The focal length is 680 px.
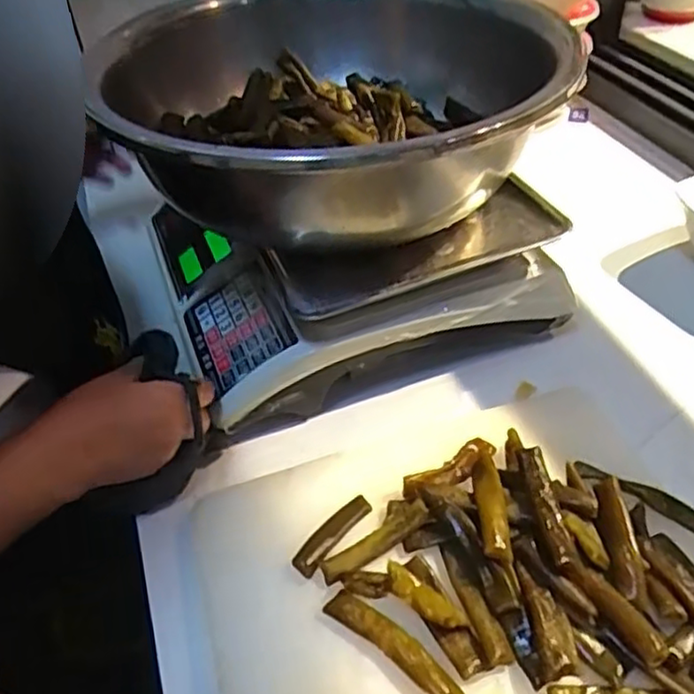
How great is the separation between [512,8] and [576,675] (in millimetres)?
477

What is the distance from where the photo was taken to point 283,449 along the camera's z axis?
0.56m

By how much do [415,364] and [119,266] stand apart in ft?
1.35

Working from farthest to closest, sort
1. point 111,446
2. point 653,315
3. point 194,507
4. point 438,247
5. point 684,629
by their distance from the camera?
point 653,315
point 438,247
point 194,507
point 111,446
point 684,629

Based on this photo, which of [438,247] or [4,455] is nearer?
[4,455]

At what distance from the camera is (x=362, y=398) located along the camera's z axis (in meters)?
0.59

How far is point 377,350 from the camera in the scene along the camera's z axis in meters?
0.55

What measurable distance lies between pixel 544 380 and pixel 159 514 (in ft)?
1.10

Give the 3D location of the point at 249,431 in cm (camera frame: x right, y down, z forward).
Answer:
(-7.9, 6.9, 55.6)

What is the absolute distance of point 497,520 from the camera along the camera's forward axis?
17.46 inches

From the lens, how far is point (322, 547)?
0.46m

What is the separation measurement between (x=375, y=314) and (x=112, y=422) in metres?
0.21

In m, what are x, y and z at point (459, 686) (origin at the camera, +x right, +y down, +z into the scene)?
(0.064, 0.194, 0.396)

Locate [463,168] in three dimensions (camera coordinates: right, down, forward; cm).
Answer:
(8.7, -13.3, 50.5)

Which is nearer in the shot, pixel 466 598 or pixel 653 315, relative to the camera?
pixel 466 598

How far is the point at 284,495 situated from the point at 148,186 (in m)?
0.44

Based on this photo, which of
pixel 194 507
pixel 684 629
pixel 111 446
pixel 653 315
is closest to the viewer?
pixel 684 629

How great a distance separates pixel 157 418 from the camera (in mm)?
468

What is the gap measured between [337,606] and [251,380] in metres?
0.18

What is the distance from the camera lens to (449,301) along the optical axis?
21.52 inches

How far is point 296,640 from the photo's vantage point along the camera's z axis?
42.9cm

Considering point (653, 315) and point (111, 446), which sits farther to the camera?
point (653, 315)

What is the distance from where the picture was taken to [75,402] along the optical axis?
0.46 m
